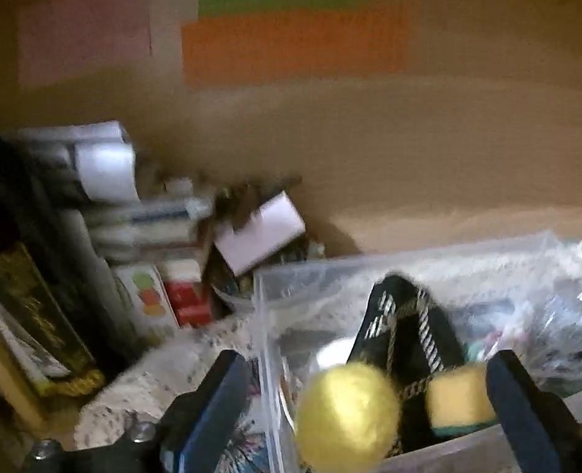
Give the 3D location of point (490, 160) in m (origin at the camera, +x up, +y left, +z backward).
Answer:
(0.089, -0.221, -0.381)

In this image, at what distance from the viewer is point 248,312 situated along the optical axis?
0.306m

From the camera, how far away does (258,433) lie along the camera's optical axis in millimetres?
233

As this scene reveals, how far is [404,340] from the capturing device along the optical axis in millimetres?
207

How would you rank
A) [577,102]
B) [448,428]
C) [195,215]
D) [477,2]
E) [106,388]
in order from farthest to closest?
[577,102] → [477,2] → [195,215] → [106,388] → [448,428]

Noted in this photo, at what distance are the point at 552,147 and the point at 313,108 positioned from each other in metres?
0.297

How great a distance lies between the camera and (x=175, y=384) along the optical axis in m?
0.229

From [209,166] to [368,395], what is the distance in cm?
28.2

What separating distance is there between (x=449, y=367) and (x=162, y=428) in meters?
0.179

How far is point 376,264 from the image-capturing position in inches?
10.87

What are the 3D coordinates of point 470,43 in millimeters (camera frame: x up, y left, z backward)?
(200, -170, -316)

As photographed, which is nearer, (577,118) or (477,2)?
(477,2)

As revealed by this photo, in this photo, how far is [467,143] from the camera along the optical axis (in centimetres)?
37.1

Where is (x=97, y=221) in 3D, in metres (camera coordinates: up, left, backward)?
(0.012, 0.140, -0.247)

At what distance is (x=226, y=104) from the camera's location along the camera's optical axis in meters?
0.334

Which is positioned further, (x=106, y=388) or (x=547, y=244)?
(x=547, y=244)

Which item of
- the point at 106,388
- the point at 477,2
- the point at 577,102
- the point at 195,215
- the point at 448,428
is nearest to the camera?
the point at 448,428

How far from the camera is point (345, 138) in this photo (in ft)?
1.179

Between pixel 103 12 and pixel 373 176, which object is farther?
pixel 373 176

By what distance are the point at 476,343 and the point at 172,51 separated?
0.368 meters

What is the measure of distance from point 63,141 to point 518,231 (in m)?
0.499

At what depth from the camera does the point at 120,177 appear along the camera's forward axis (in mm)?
231

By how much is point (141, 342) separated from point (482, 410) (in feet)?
0.871
